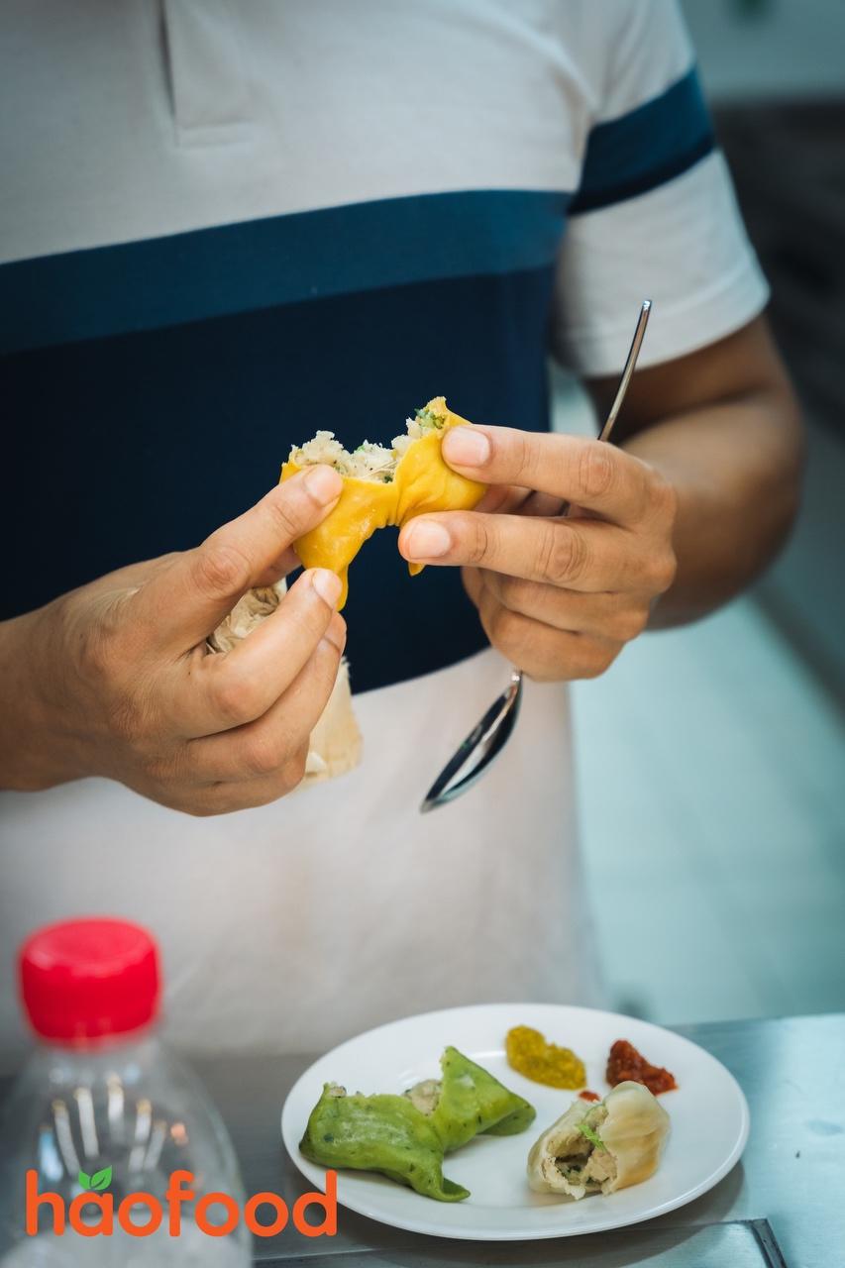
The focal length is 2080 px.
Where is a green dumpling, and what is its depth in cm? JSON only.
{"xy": [378, 1140], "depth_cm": 70.1}
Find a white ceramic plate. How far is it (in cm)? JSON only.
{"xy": [506, 1157], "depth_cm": 72.8}
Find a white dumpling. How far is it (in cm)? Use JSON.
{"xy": [613, 1149], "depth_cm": 69.4}
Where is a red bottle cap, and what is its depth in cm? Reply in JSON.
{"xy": [89, 979], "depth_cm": 56.0}
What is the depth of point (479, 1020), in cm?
80.0
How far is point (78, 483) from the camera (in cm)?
81.9
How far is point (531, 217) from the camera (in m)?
0.886
